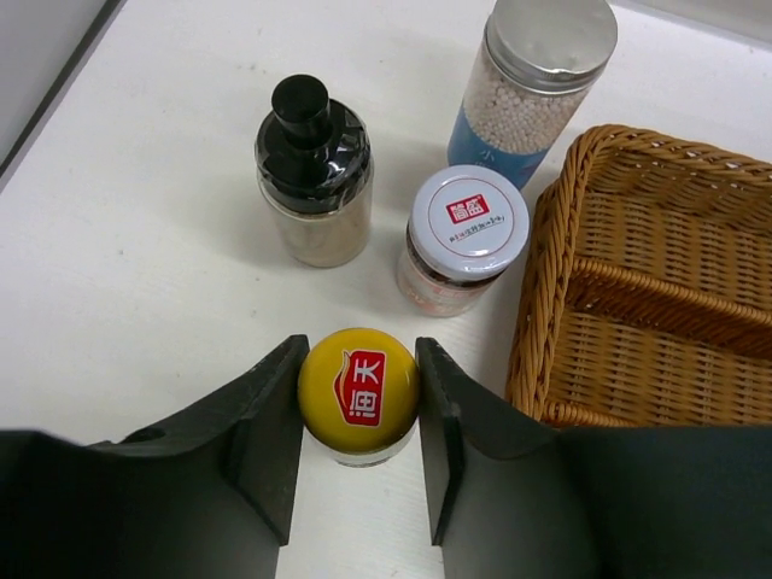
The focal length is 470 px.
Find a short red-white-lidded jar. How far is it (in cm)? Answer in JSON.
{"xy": [467, 228], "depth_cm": 24.0}
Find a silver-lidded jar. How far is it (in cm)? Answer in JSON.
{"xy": [545, 48], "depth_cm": 20.5}
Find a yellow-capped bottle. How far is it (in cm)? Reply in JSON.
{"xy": [357, 385], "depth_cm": 12.0}
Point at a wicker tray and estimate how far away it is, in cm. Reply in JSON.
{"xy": [644, 320], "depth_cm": 30.9}
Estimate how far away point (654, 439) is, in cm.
3.3
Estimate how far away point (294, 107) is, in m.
0.200
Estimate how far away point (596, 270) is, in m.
0.271
